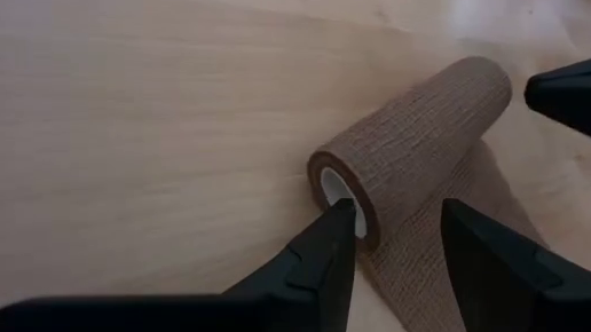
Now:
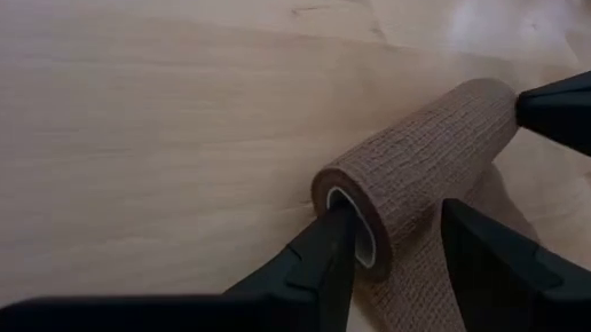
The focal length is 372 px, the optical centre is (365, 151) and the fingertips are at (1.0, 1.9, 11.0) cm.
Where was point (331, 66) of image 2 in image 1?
[335, 47]
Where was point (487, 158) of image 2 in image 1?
[474, 134]
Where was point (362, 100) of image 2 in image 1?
[363, 78]
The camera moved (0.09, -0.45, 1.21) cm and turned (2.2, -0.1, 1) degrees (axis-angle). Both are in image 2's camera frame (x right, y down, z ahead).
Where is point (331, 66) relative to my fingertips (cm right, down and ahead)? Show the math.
Same point in image 1: (335, 47)
Lens distortion: small
Without the rotation = (335, 47) rotated by (-2.2, 0.1, -1) degrees = (334, 63)
Parallax in x = 334 - 331 = 3 px, too small to triangulate
Depth by eye ≈ 15.1 cm
Right of the camera = (x - centre x) × depth / focal length = (331 - 365) × 15.1 / 372 = -1.4 cm
Down from the camera = (y - centre y) × depth / focal length = (66 - 151) × 15.1 / 372 = -3.5 cm
Offset = (right, down, depth) - fingertips = (-1.4, -3.5, 15.1) - (1.0, 1.9, 11.0) = (-2.4, -5.4, 4.1) cm
Between the fingers? no
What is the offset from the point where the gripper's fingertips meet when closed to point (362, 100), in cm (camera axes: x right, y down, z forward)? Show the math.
Same point in image 1: (363, 78)
Lens distortion: small
Without the rotation = (363, 78) rotated by (-2.2, 0.1, -1) degrees = (363, 93)
Parallax in y = 93 - 100 = -7 px, too small to triangulate
Depth by eye ≈ 15.4 cm
Right of the camera = (x - centre x) × depth / focal length = (362 - 365) × 15.4 / 372 = -0.1 cm
Down from the camera = (y - centre y) × depth / focal length = (100 - 151) × 15.4 / 372 = -2.1 cm
Offset = (right, down, depth) - fingertips = (-0.1, -2.1, 15.4) - (1.0, 1.9, 11.0) = (-1.1, -4.0, 4.4) cm
Between the fingers? no
